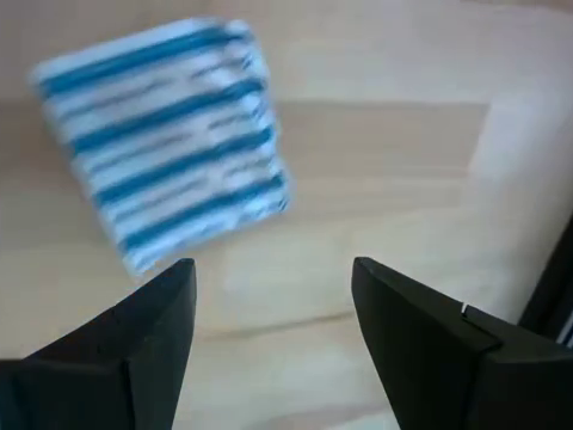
In this photo, of the surface at (399, 171) and the surface at (513, 301), the one closer to the camera is the surface at (399, 171).
Between the surface at (10, 336) and the surface at (540, 158), the object deeper in the scene is the surface at (540, 158).
The surface at (565, 31) appears at a camera distance of 155 mm.
The surface at (10, 336) and the surface at (540, 158) sit about 224 mm from each other.
The distance from the camera to the surface at (199, 161) comes out to 119 mm.
In this image, the depth of the surface at (11, 336) is roughly 119 mm.
